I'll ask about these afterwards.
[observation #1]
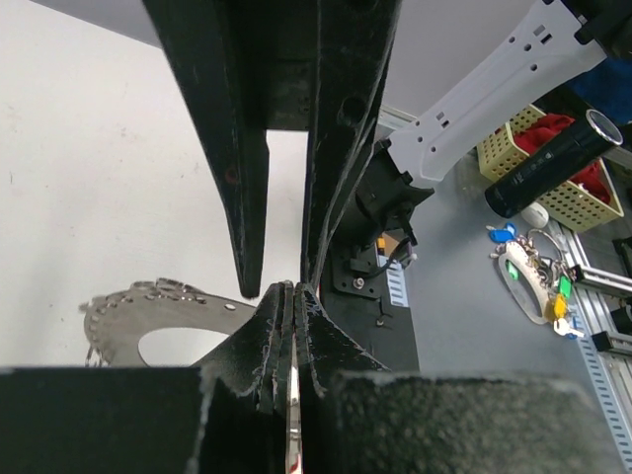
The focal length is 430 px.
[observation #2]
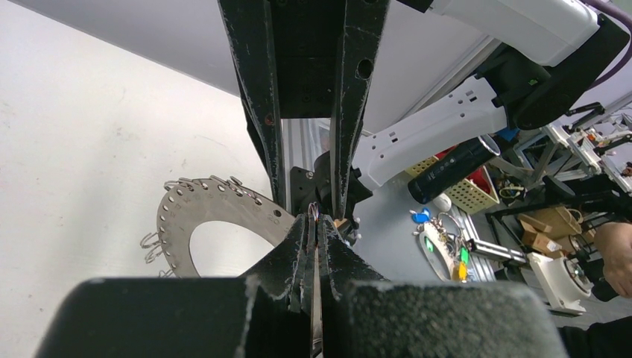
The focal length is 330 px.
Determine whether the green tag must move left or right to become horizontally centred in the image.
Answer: Left.
